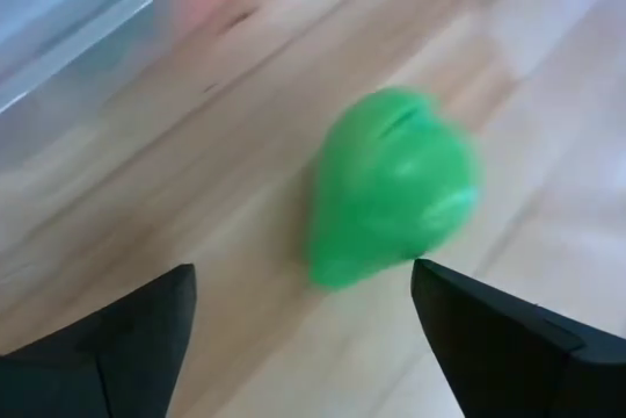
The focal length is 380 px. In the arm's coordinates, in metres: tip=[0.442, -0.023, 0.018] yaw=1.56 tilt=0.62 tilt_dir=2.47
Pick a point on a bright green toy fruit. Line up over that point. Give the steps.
Bright green toy fruit: pixel (397, 180)
Spot straight below the gripper: (272, 276)
Gap right in the image ≈ 0.021 m
Gap up in the image ≈ 0.027 m
Image right, in the arm's axes = (cos(yaw), sin(yaw)) = (cos(1.56), sin(1.56)) = (0.011, 1.000)
Image up, in the arm's axes = (-sin(yaw), cos(yaw)) = (-1.000, 0.011)
Move = gap right × image right + gap up × image up = 0.021 × (0.011, 1.000) + 0.027 × (-1.000, 0.011) = (-0.027, 0.021) m
Target = tip + move = (0.442, -0.023) + (-0.027, 0.021) = (0.415, -0.002) m
Distance to move = √((-0.027)² + 0.021²) = 0.034 m
Lined up before moving (within 0.02 m)? 0.034 ≥ 0.02, so no
